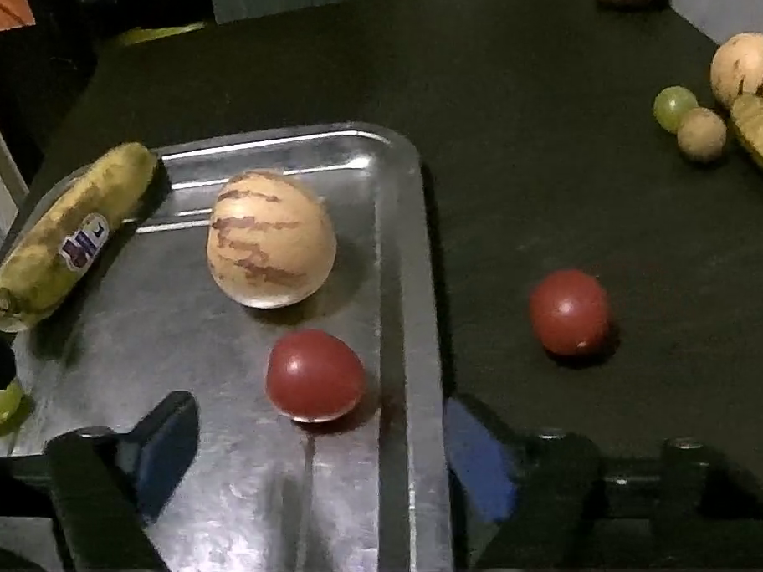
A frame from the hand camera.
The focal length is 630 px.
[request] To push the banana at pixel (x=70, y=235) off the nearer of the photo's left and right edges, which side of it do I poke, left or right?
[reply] right
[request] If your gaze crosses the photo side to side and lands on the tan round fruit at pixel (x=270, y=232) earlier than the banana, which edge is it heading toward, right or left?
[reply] left
